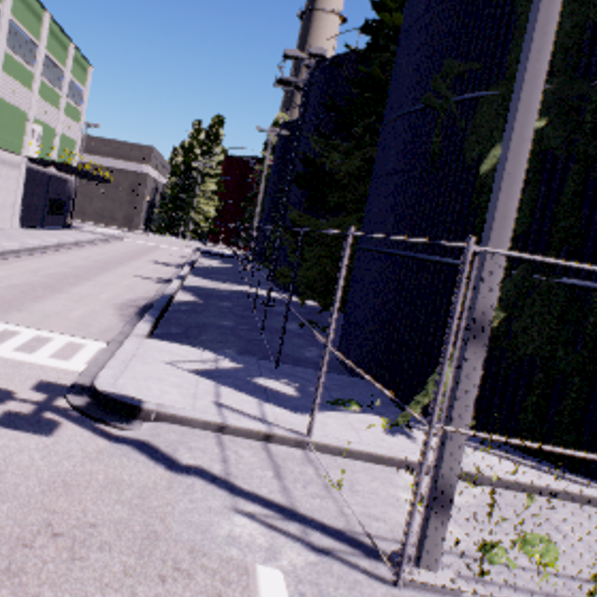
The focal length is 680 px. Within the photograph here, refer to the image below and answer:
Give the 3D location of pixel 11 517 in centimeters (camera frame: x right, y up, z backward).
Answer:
(-268, -203, -604)

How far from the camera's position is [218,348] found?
16501 millimetres

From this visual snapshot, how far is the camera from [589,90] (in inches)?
448

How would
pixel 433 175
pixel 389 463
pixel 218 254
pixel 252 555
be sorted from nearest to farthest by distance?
pixel 252 555, pixel 389 463, pixel 433 175, pixel 218 254

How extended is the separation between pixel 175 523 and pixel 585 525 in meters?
5.44

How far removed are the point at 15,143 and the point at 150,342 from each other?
34131mm

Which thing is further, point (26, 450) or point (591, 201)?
point (591, 201)

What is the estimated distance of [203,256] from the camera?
60.0 m

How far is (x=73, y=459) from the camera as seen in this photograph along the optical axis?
25.4 ft

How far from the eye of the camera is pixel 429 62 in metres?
14.9

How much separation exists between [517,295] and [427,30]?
677 cm

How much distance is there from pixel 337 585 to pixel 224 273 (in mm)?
36815

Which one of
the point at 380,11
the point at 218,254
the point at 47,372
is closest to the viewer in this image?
the point at 47,372

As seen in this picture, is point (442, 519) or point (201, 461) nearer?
point (442, 519)

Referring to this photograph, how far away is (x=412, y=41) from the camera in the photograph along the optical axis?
16.1m

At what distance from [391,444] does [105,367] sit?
184 inches

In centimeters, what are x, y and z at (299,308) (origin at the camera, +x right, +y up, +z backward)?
(-19, -35, -2924)

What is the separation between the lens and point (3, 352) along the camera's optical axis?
11736mm

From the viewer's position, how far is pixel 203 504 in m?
7.26

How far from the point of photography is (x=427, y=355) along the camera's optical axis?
44.7 feet

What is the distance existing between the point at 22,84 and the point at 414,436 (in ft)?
130

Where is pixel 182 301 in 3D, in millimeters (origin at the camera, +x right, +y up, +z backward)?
(-4422, -90, -24878)

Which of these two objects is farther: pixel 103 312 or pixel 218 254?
pixel 218 254
